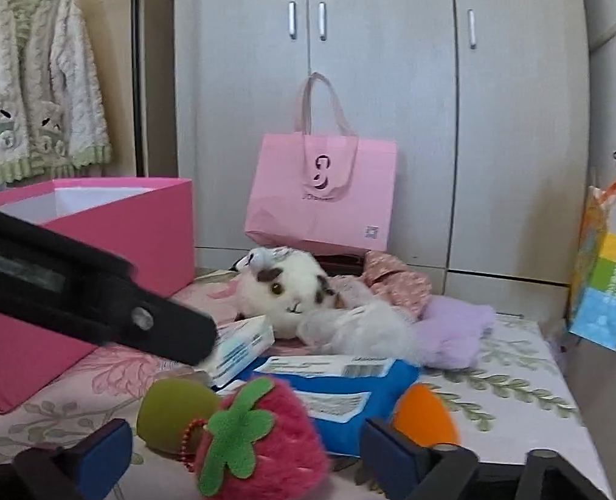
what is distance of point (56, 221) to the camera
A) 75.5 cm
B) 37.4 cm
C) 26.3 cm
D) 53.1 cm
C
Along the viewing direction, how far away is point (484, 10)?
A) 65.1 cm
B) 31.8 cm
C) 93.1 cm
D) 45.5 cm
C
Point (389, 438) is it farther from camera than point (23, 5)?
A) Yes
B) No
B
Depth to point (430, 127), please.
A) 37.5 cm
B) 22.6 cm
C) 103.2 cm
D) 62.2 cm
C
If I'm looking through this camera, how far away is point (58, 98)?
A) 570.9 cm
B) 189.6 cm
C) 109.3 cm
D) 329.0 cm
C
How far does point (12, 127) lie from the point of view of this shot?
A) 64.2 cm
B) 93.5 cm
B
